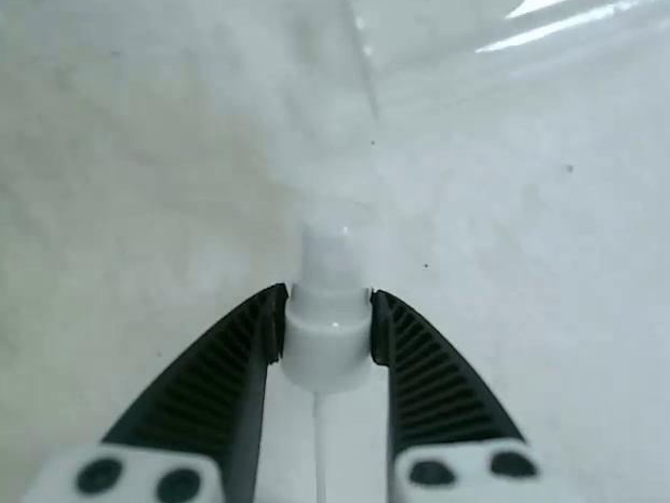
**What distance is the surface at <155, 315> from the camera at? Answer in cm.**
17.8 cm.

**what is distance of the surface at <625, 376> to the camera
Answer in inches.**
7.1 in.

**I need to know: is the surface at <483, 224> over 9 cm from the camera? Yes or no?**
Yes.

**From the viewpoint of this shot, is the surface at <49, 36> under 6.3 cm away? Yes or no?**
No.

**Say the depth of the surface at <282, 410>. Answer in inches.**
7.6 in.

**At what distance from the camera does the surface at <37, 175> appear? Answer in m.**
0.159 m.

